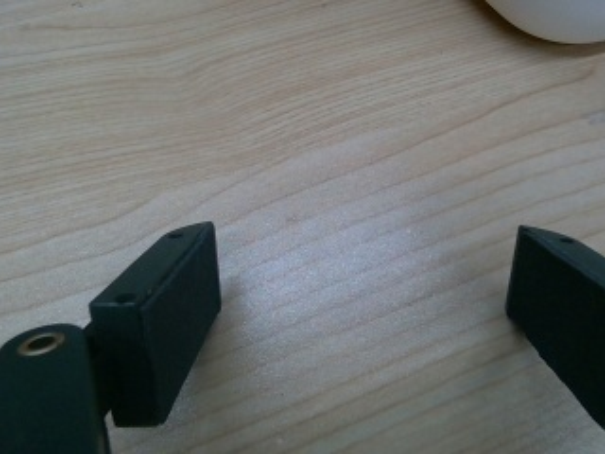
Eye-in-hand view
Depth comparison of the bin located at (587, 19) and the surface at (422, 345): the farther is the bin located at (587, 19).
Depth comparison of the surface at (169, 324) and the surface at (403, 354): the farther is the surface at (403, 354).
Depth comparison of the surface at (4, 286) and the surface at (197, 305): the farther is the surface at (4, 286).
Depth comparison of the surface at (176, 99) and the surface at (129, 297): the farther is the surface at (176, 99).
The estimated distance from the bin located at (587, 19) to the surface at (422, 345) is 12 cm.
